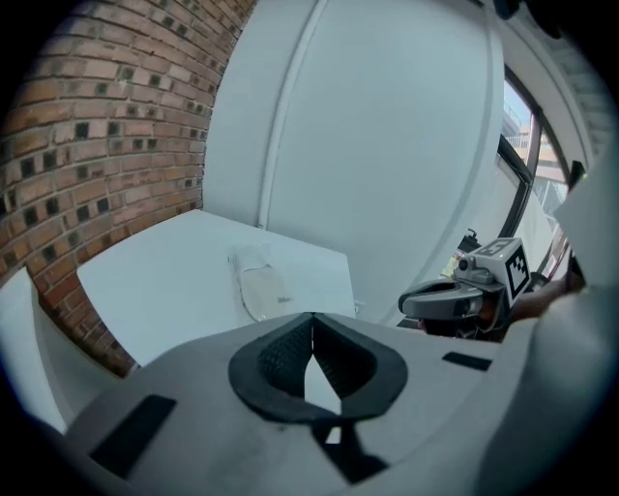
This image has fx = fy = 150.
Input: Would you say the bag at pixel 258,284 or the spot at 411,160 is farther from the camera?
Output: the spot at 411,160
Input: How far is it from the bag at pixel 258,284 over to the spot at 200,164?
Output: 74.3 centimetres
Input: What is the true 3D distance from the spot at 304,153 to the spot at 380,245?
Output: 55.1 centimetres
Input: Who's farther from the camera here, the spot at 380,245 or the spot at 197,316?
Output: the spot at 380,245
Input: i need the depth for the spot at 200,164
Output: 61.3 centimetres
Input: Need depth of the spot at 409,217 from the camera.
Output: 59.3 centimetres
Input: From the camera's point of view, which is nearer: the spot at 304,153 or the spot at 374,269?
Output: the spot at 304,153
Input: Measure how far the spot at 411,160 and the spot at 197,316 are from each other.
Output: 86.8 centimetres
